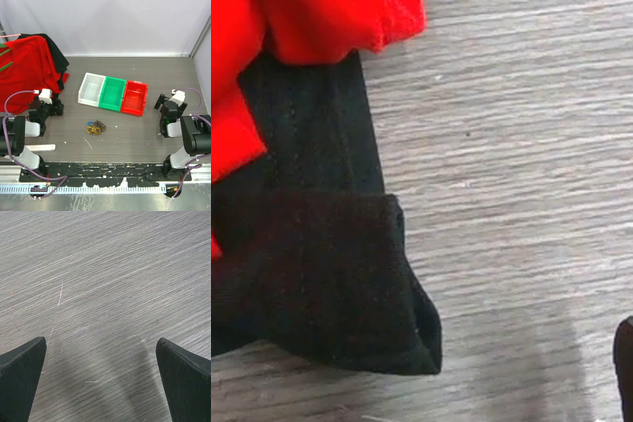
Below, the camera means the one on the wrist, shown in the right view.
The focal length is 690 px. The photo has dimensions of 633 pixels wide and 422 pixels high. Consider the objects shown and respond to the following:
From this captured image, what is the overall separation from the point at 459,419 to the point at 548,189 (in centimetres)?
6.8

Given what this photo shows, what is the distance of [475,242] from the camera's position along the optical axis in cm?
18.7

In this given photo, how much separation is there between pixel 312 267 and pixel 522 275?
6.5 centimetres

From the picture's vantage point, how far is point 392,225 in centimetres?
14.1

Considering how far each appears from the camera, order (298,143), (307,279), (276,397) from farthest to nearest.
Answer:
(298,143)
(276,397)
(307,279)

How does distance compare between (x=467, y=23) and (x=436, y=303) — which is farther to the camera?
(x=467, y=23)

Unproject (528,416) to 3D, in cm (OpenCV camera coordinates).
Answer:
(2.7, 5.2, 17.0)

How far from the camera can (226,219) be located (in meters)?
0.162

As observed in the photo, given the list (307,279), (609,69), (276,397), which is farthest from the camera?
(609,69)

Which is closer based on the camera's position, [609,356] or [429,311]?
[429,311]

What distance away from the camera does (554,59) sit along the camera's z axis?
21.0 cm

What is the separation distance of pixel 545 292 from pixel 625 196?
0.038 metres

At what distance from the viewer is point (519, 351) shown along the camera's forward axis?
17.6 cm

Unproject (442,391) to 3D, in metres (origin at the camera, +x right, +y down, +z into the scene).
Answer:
(0.005, 0.046, 0.171)

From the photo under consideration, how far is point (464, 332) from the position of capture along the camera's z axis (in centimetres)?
17.7

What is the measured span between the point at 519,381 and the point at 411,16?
99mm

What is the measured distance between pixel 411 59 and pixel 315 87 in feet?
0.102

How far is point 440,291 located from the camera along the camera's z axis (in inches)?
7.12

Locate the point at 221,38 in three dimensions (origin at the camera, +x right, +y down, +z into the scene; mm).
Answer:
(-44, -37, 151)

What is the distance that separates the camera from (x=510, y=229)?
0.189 meters

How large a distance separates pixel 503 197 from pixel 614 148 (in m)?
0.037

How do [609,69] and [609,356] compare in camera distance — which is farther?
[609,69]

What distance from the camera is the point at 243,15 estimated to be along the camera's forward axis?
151 millimetres
